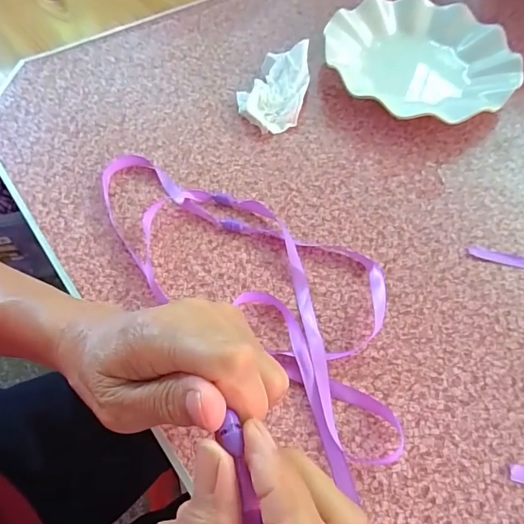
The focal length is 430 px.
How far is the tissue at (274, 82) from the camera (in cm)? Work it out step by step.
Endpoints: (308, 40), (245, 119)
Actual size ~ 9.4 cm
Size in the image = sqrt((308 - 245)**2 + (119 - 40)**2) = 101 px
Depth = focal length * actual size / size in the image = 430 * 9.4 / 101 = 40.0 cm
